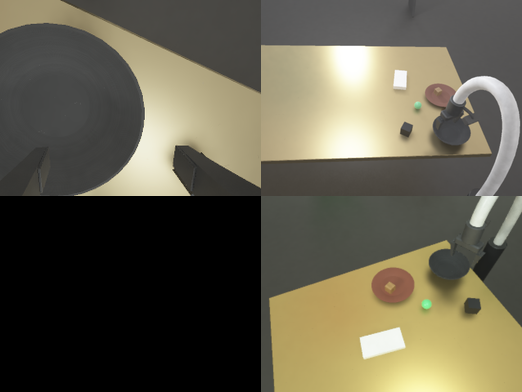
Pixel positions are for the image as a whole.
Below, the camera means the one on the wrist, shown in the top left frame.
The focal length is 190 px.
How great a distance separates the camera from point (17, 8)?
175 millimetres

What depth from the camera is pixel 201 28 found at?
911 millimetres

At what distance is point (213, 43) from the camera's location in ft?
3.105

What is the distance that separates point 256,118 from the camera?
0.292 meters

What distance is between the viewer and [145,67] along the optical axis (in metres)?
0.231

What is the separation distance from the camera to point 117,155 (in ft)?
0.700

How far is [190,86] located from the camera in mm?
254
